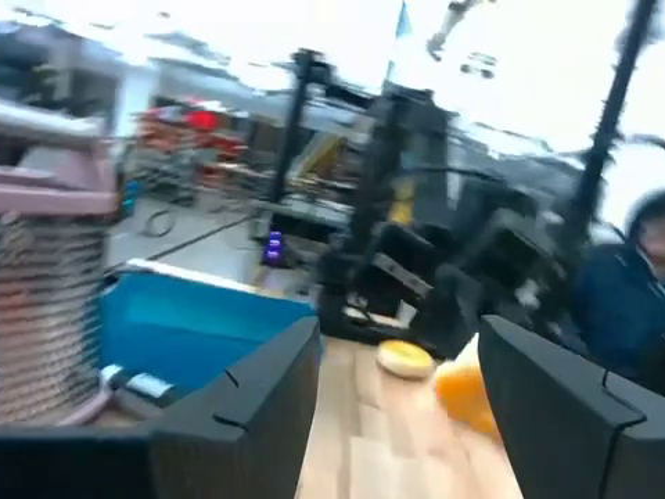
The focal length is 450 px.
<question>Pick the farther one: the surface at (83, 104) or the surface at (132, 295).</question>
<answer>the surface at (83, 104)</answer>
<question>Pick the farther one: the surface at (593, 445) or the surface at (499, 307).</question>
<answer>the surface at (499, 307)</answer>
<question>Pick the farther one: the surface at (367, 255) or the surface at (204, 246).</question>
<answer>the surface at (204, 246)</answer>
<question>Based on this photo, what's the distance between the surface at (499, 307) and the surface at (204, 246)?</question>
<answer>4.328 m</answer>
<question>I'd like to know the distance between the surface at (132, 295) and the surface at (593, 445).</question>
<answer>0.635 m</answer>
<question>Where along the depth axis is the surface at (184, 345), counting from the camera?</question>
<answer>0.473 m</answer>
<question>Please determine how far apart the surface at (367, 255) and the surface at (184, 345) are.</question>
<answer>0.240 m</answer>
